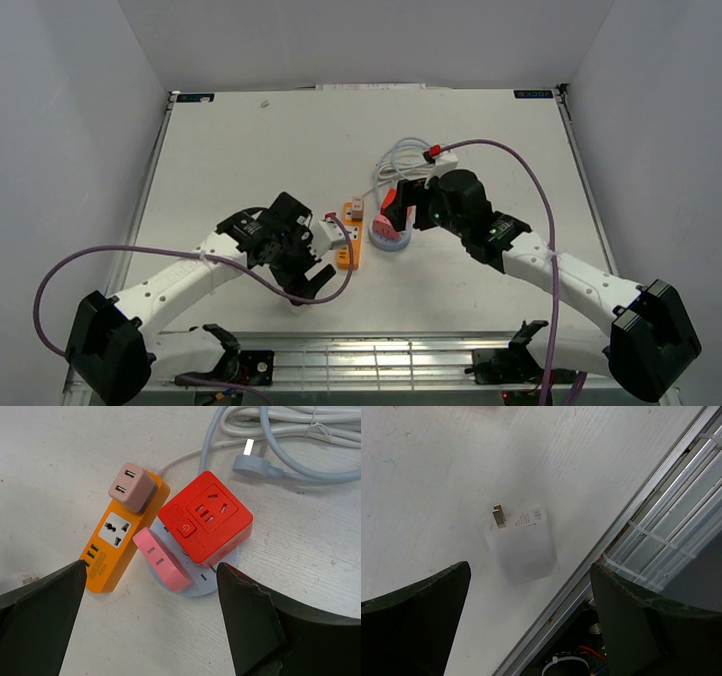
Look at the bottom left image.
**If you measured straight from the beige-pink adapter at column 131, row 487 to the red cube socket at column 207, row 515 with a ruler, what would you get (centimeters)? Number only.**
8.5

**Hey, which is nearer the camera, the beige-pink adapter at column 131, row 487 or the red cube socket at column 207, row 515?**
red cube socket

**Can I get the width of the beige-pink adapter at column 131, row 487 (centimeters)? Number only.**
4.4

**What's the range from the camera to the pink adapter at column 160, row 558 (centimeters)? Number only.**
20.9

